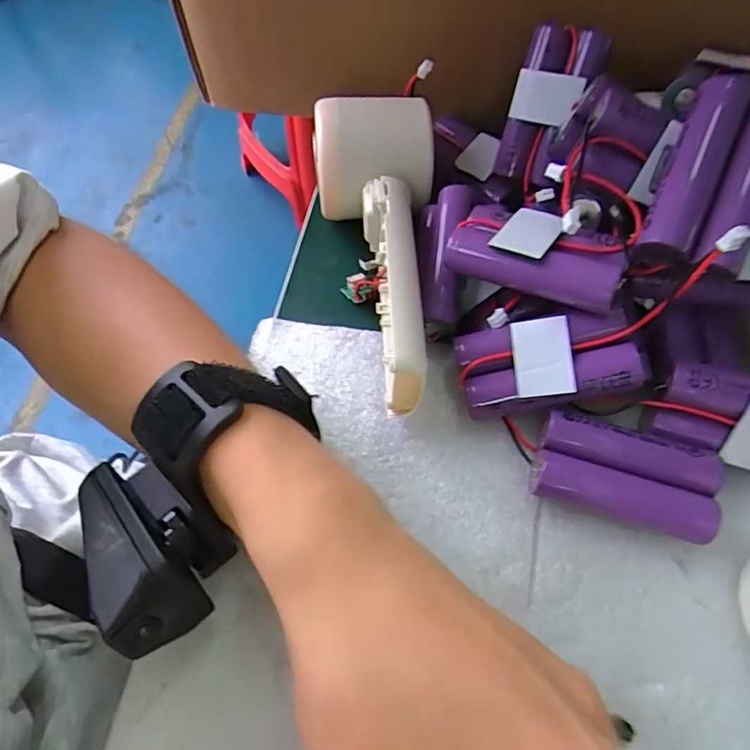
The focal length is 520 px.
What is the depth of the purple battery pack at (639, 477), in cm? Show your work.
Edge pixels: (537, 455), (720, 509)
Real span ≈ 7.4 cm
Span in the image = √((720 − 537)² + (509 − 455)²) = 191 px
Depth = focal length × real span ÷ span in the image = 520 × 7.4 ÷ 191 = 20.1 cm
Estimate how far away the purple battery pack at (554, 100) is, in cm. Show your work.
Edge pixels: (581, 28), (522, 188)
Real span ≈ 8.1 cm
Span in the image = √((581 − 522)² + (188 − 28)²) = 171 px
Depth = focal length × real span ÷ span in the image = 520 × 8.1 ÷ 171 = 24.6 cm
